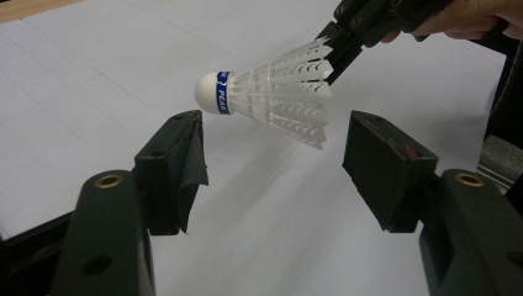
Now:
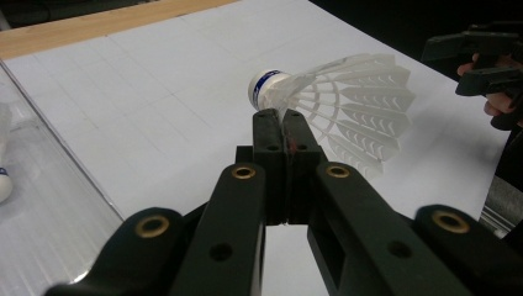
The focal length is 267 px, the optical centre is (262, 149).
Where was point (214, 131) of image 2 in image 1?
[150, 109]
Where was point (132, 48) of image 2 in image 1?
[54, 30]
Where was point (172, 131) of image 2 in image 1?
[98, 115]
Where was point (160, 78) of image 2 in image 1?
[87, 58]
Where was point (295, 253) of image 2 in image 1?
[252, 241]
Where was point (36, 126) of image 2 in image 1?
out of view
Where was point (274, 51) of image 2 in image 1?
[226, 17]
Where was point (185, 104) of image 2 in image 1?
[116, 83]
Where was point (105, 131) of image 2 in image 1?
[10, 124]
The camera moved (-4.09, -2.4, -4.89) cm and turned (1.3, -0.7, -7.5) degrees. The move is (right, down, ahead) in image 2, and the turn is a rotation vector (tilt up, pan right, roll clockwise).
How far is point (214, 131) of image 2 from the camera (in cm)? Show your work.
Same point in image 1: (150, 109)
Lens distortion: small
Corrected for the turn = (150, 109) rotated by (-1.3, 0.7, 7.5) degrees = (160, 101)
Disparity in x = 160 - 214 = -54 px
Pixels from centre = 160 - 262 = -102 px
Depth = (focal length * move right - pixels from centre * move ahead) / disparity = (267 * (-4.09) - (-102) * (-4.89)) / (-54) = (-1092.03 - 498.78) / (-54) = -1590.81 / (-54) = 29.5 cm
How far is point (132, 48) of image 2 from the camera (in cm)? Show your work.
Same point in image 1: (54, 30)
Lens distortion: small
Corrected for the turn = (54, 30) rotated by (-1.3, 0.7, 7.5) degrees = (78, 13)
Disparity in x = 78 - 132 = -54 px
Pixels from centre = 78 - 262 = -184 px
Depth = (focal length * move right - pixels from centre * move ahead) / disparity = (267 * (-4.09) - (-184) * (-4.89)) / (-54) = (-1092.03 - 899.76) / (-54) = -1991.79 / (-54) = 36.9 cm
